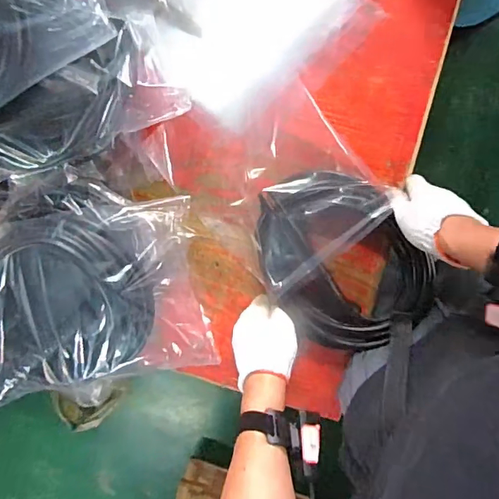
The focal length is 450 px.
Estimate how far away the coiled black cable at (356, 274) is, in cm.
62.0
